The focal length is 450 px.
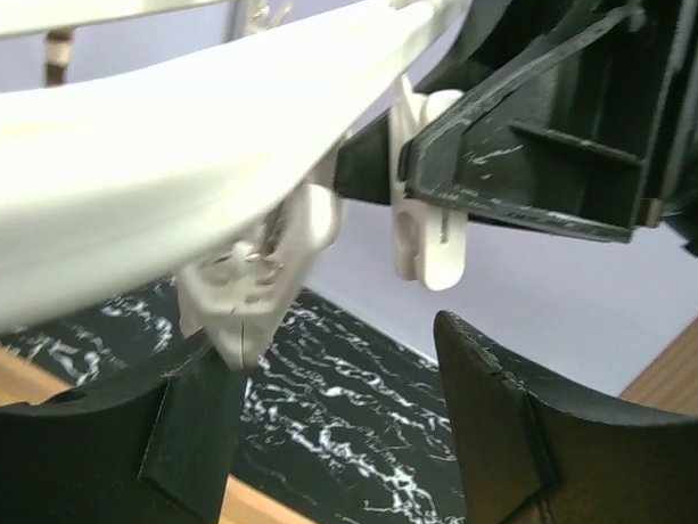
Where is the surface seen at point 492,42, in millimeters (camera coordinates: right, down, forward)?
(48, -74, 149)

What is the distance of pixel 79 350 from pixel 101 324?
0.174 ft

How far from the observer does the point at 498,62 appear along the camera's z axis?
153 millimetres

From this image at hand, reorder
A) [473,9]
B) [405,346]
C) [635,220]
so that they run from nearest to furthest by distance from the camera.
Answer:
[635,220] → [473,9] → [405,346]

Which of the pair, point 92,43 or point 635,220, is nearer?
point 635,220

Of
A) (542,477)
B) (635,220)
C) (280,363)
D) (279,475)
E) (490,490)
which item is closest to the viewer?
(542,477)

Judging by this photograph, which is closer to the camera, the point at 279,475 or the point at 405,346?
the point at 279,475

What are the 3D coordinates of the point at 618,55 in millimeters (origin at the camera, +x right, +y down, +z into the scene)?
(82, -63, 133)

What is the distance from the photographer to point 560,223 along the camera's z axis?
12.4 cm

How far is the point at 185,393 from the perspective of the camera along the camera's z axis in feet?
0.285

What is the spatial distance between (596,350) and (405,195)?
766 millimetres

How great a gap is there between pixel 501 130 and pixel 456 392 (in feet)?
0.232

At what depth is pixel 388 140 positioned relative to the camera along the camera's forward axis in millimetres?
122

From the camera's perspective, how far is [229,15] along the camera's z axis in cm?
74.2

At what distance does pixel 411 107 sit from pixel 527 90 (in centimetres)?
3.1

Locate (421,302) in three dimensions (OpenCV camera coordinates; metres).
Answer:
(0.136, 0.076, 0.830)

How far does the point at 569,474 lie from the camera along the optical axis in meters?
0.061

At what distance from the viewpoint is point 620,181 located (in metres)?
0.130

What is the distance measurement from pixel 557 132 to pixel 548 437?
3.36 inches

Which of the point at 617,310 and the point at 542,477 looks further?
the point at 617,310

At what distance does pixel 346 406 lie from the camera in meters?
0.650

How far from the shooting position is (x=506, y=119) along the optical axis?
11.2 centimetres

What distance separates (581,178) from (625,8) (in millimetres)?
46
